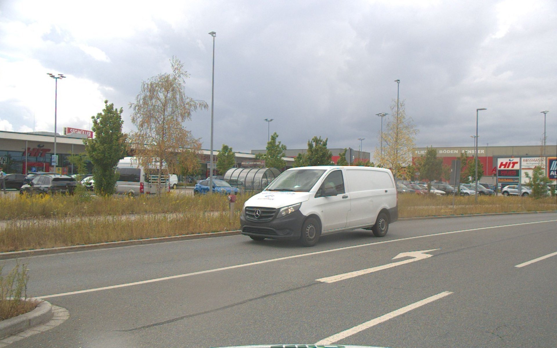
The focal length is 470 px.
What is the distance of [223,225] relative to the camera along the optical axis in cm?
1353

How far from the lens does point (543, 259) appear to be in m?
9.29

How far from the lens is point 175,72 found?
2087 cm

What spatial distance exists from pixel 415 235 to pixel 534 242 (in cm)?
295

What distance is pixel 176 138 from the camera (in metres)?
19.9

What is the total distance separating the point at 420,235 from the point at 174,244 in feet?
21.3

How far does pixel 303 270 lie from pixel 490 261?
3.79 m

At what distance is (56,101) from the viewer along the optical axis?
146 feet

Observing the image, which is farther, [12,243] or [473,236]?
[473,236]

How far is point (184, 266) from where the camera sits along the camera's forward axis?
7.98 metres

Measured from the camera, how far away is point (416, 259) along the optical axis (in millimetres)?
8963

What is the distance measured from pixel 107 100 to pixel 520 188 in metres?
54.4

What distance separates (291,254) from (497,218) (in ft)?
49.7

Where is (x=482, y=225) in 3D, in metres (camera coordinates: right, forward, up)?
(7.21, 16.92, -1.88)

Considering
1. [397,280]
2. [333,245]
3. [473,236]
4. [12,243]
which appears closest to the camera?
[397,280]

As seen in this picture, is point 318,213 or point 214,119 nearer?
point 318,213

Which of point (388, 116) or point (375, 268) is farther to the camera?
point (388, 116)

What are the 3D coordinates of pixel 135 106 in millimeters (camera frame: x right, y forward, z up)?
(-6385, 20310, 2673)

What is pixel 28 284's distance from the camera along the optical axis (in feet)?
14.9

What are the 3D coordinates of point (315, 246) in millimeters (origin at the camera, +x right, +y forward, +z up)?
(722, 10544, -1621)

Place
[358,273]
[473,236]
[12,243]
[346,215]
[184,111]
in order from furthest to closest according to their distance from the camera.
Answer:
[184,111] > [473,236] > [346,215] > [12,243] > [358,273]

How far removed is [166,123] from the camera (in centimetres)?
1983

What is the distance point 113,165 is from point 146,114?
640 cm
